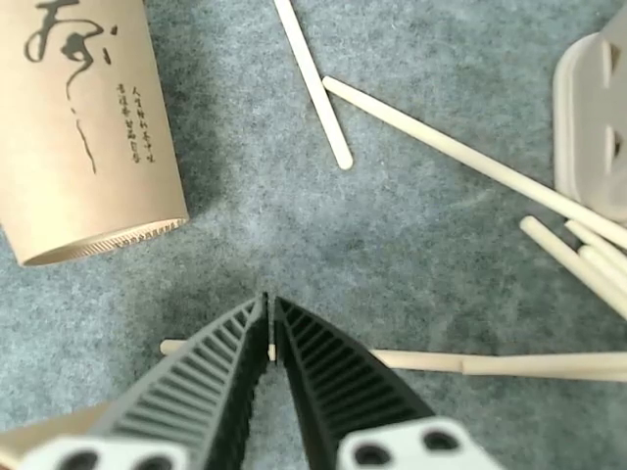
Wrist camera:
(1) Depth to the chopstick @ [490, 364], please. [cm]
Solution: 13.8 cm
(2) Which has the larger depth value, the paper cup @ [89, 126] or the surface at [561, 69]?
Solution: The surface at [561, 69]
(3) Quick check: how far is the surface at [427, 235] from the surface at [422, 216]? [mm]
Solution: 6 mm
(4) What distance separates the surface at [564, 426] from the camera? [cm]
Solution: 13.7 cm
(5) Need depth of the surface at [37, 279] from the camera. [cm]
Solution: 16.4 cm
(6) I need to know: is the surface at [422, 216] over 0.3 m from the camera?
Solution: No
